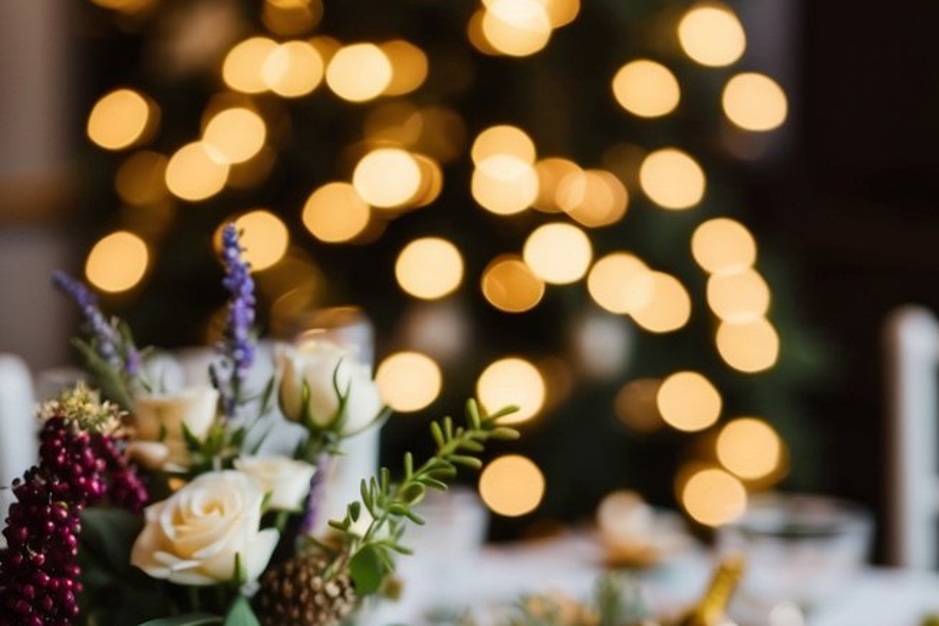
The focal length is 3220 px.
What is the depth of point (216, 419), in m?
1.133
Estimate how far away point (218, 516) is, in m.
1.078
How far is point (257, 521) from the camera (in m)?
1.090
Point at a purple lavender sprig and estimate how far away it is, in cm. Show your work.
Pixel: (234, 325)
Opposite edges: (229, 419), (234, 226)
Apparent size = √((234 - 229)² + (419 - 226)²) = 193 px
Physical size ≈ 6.6 cm
Distance = focal length · physical size / apparent size = 3220 · 6.6 / 193 = 110.1 cm
